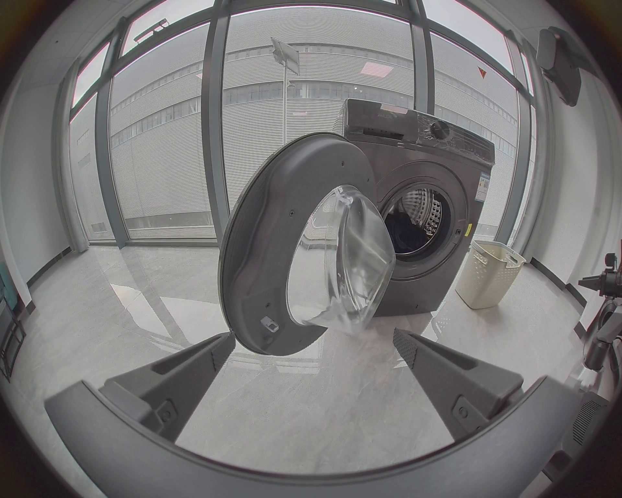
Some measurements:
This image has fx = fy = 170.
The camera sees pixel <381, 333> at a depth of 66.8 centimetres.
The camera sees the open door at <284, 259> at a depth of 20.4 centimetres.
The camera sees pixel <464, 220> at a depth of 49.8 centimetres.
